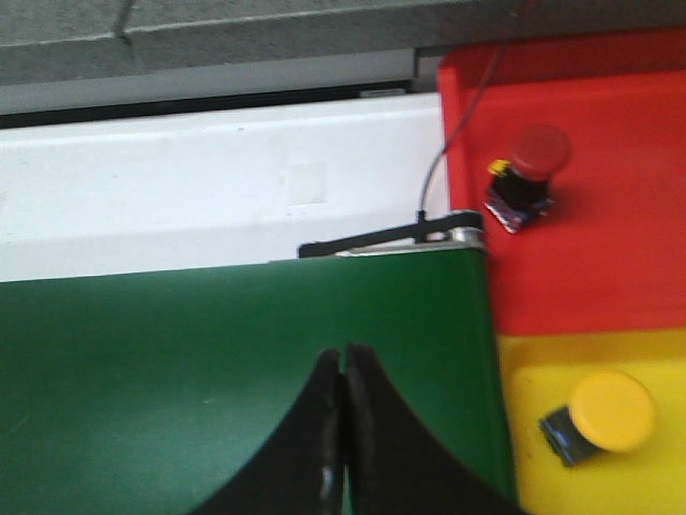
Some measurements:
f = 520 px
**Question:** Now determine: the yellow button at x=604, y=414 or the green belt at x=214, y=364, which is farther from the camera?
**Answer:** green belt

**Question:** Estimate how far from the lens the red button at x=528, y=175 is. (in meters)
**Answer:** 0.313

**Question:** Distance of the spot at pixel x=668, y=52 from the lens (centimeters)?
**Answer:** 40.7

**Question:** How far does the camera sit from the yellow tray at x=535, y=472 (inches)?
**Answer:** 11.7

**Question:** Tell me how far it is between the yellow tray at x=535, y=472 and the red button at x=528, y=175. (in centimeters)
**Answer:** 17.0

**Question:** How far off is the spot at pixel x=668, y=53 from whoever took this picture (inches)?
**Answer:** 16.0

